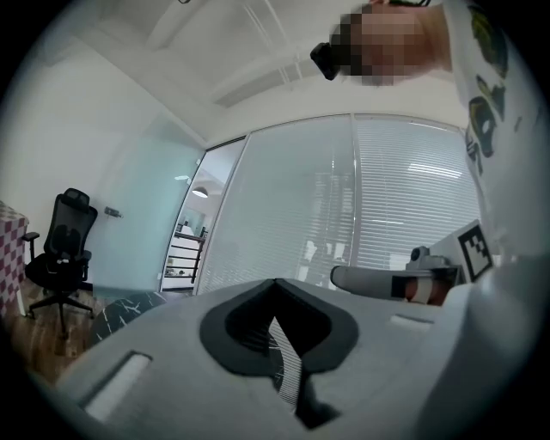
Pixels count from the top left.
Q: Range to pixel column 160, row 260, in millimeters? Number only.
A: 1389
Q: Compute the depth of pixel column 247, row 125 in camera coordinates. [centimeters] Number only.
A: 145.6
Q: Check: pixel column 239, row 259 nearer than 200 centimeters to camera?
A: Yes
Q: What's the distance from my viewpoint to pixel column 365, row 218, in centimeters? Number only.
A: 64.7
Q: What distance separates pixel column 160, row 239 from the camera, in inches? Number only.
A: 54.6
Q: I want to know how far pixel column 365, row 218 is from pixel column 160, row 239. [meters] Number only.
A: 2.193
